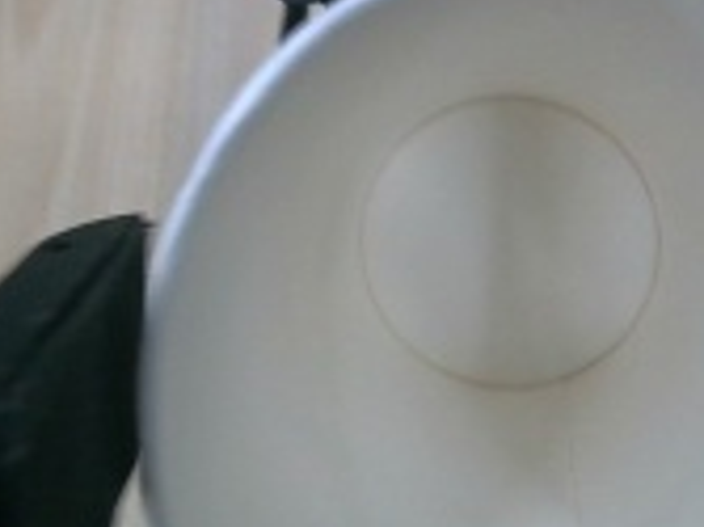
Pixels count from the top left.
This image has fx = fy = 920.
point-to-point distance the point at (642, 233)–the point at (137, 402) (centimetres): 6.6
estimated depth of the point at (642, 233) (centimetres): 11.5
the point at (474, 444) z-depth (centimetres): 11.2
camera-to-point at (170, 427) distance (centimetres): 8.4
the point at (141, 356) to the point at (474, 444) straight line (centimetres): 4.6
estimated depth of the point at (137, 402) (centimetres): 8.4
